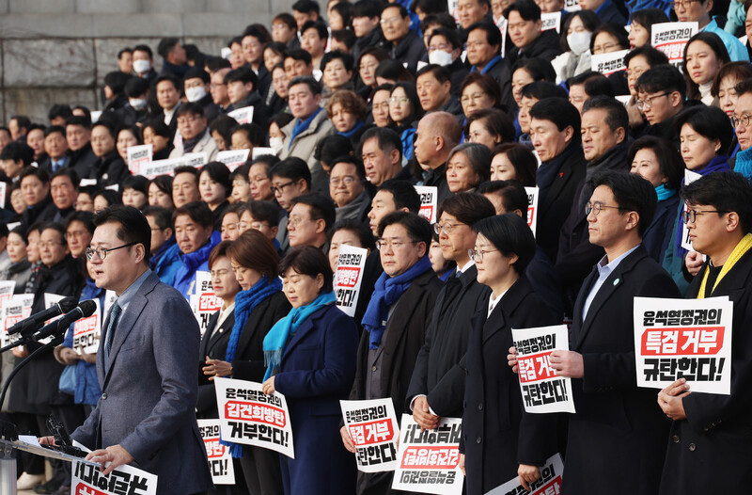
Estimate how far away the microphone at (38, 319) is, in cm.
879.7
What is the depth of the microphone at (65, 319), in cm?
894.5
